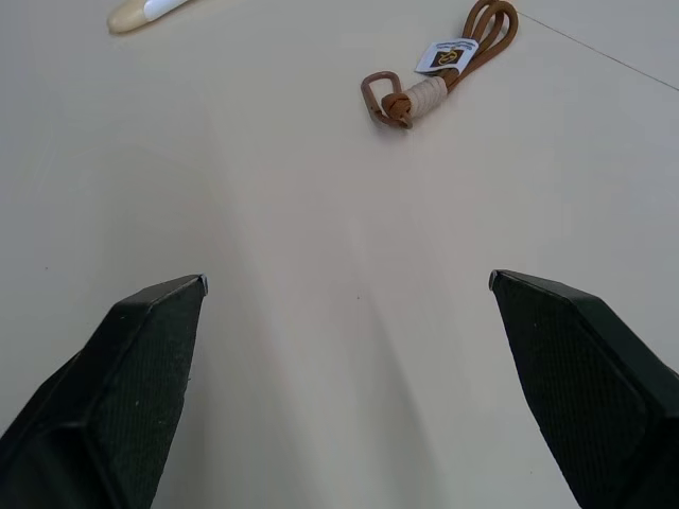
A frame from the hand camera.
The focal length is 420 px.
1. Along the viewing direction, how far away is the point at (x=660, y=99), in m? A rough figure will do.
0.26
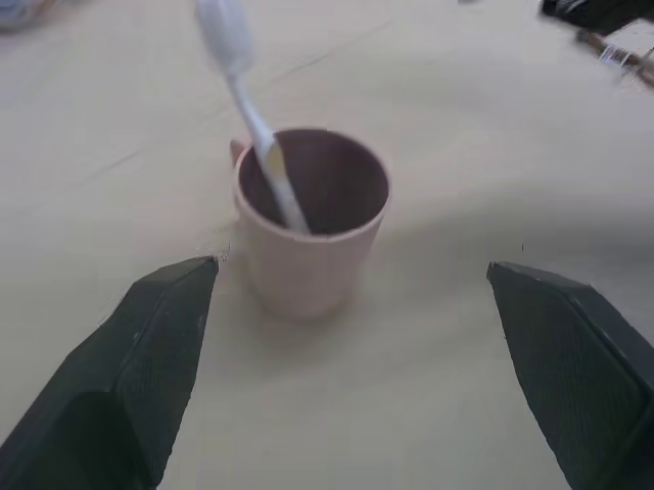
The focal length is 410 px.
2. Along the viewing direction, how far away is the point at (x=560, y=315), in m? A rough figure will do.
0.07
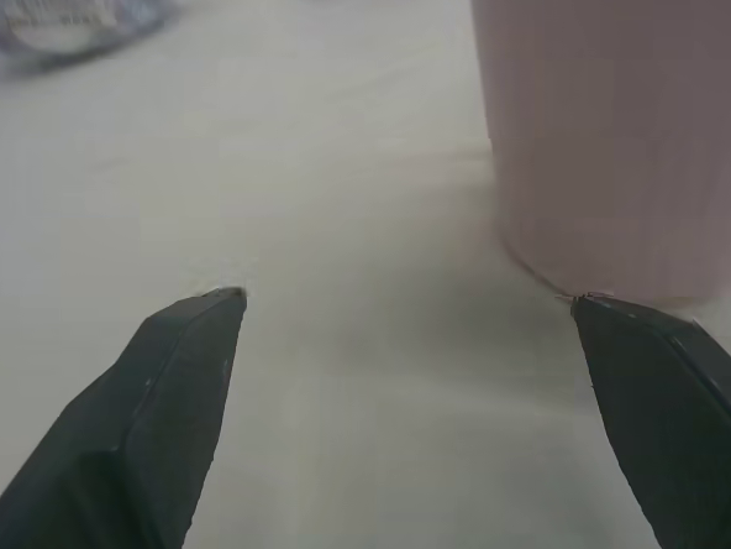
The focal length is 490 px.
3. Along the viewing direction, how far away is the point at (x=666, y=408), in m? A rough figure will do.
0.07
